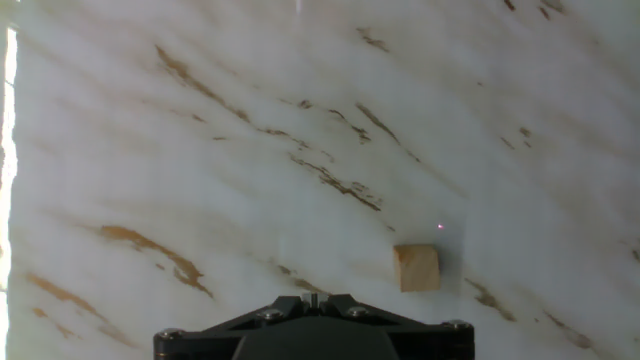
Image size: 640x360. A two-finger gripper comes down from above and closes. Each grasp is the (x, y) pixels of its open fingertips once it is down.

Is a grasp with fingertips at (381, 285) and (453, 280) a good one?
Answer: Yes

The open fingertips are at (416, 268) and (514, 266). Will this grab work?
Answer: No

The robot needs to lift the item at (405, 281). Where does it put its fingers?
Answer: [[376, 274], [456, 261]]

